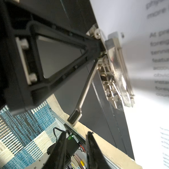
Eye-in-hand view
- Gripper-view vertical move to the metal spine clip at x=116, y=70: up
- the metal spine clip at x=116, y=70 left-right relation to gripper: right
